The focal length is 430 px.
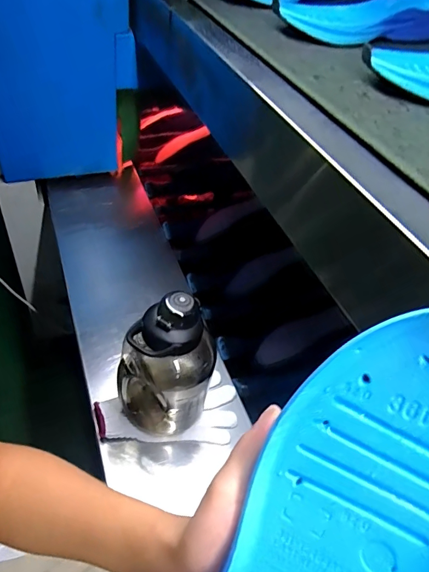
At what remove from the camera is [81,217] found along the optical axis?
0.93 metres

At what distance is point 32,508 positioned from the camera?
280 millimetres

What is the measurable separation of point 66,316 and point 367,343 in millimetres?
1132

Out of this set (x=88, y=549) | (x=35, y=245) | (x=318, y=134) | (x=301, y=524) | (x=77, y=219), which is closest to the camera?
(x=301, y=524)

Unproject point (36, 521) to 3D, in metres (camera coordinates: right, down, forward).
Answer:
(-0.131, 0.174, 0.279)

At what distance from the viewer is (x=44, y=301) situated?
1144 mm

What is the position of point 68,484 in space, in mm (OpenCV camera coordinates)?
(-104, 141, 274)

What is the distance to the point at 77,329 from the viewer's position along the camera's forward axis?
28.51 inches

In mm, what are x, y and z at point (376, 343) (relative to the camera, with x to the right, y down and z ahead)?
(71, 28, 206)

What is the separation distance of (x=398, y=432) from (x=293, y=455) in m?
0.05

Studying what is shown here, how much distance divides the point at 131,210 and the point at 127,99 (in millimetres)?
247

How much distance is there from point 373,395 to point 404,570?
0.07 metres

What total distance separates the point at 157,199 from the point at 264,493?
1.05 m

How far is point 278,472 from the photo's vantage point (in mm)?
214

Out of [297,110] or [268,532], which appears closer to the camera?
[268,532]

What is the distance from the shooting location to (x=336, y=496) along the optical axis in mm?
206

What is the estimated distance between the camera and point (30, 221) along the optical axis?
1.02 meters

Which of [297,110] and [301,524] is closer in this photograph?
[301,524]

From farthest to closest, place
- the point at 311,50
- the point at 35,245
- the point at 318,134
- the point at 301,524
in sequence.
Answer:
the point at 35,245
the point at 311,50
the point at 318,134
the point at 301,524

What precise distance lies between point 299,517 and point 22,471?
205 millimetres

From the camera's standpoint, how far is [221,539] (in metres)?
0.21

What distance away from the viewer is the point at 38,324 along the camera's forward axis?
123.1cm

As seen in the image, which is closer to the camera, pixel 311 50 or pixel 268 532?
pixel 268 532
